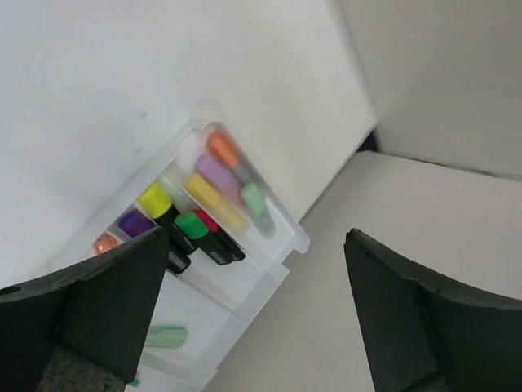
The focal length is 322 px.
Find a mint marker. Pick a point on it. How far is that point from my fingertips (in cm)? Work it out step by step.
Where the fingertips would meet: pixel (255, 234), depth ≈ 14.9 cm
Mint marker: pixel (168, 335), depth ≈ 41.5 cm
Ahead = object depth - fingertip depth = 41.5 - 14.9 = 26.6 cm
Right of the fingertips ≈ -12.4 cm
Down from the fingertips ≈ 16.5 cm
Straight-line distance = √(ahead² + right² + down²) = √(26.6² + (-12.4)² + 16.5²) = 33.7 cm
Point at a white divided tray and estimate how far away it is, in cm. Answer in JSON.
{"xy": [252, 286], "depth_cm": 50.1}
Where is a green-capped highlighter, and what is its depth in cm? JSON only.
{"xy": [192, 225], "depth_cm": 36.8}
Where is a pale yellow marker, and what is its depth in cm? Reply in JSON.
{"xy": [213, 196], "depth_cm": 39.8}
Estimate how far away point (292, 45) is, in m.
0.438
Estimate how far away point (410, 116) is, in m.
0.501
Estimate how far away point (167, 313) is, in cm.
41.9
